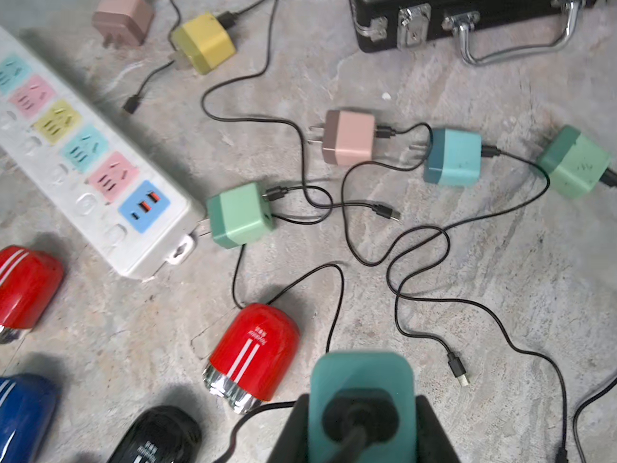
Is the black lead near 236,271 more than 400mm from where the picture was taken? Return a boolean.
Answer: False
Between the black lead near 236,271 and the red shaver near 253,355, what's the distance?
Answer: 75mm
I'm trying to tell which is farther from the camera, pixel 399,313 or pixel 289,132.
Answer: Pixel 289,132
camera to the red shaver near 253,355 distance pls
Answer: 242mm
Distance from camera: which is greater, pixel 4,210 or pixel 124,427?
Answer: Pixel 4,210
